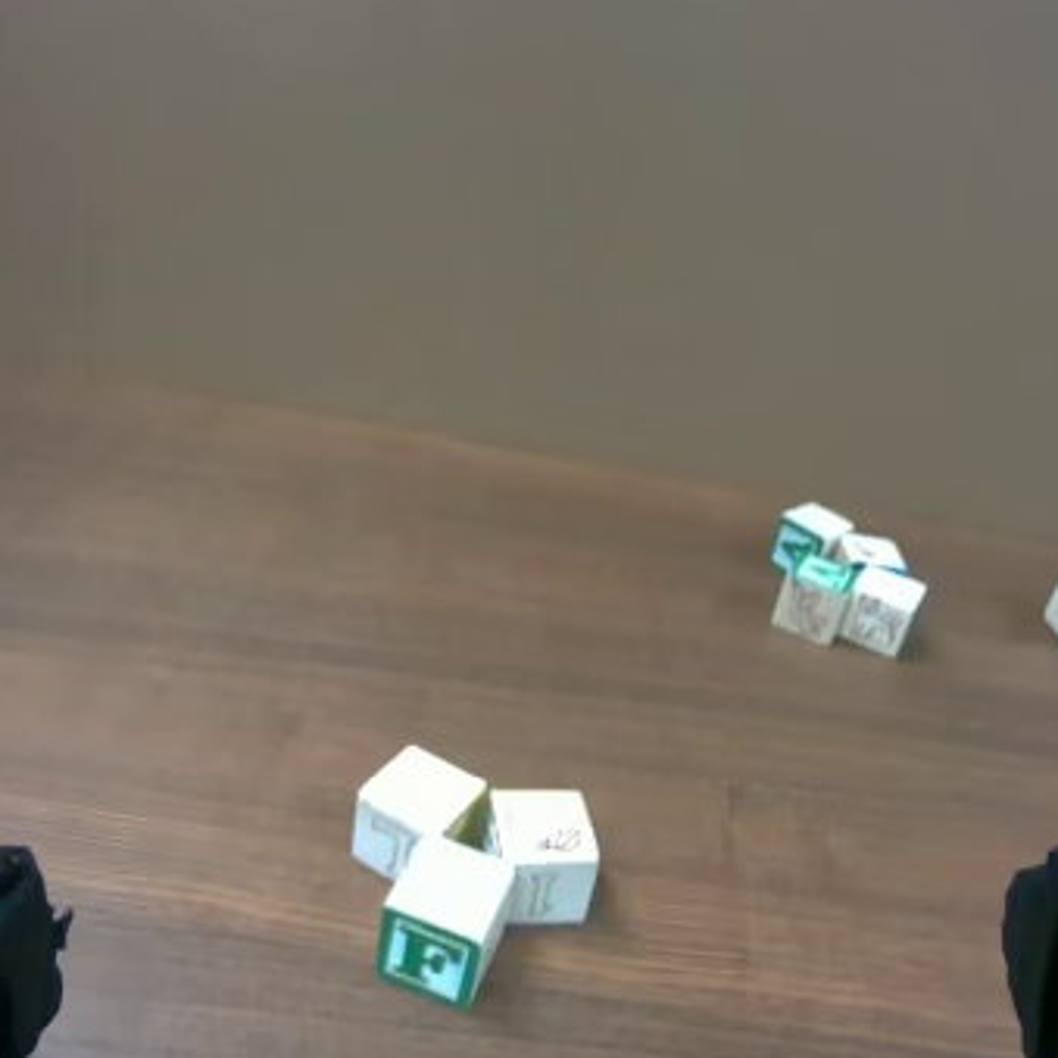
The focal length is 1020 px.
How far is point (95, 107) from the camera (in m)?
0.54
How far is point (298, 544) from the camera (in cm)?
48.2
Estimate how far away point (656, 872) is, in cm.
33.9
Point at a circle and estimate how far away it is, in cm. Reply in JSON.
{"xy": [472, 869], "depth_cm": 28.9}
